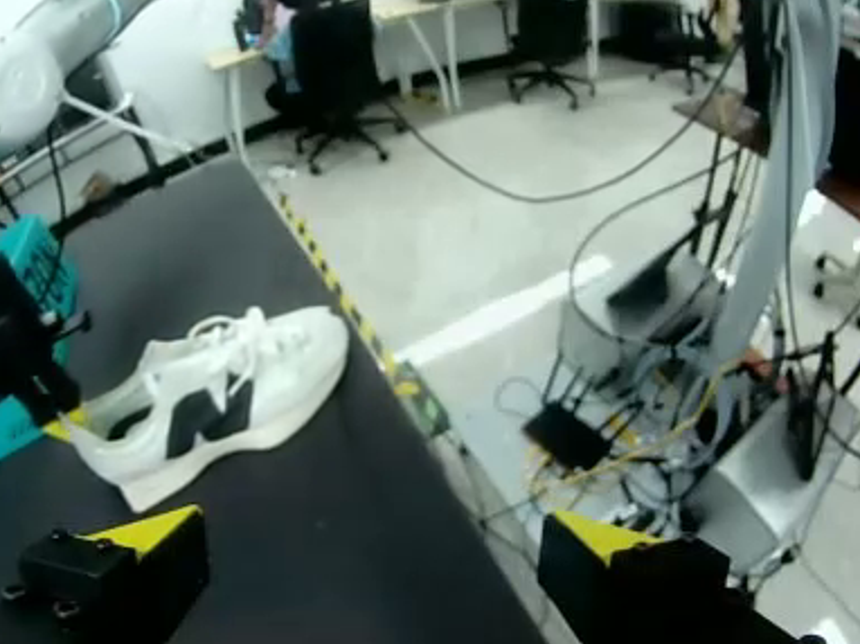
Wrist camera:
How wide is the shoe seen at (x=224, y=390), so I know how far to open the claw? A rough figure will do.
I'd estimate 11 centimetres.
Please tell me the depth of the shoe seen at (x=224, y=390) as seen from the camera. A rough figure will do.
I'd say 41 centimetres.
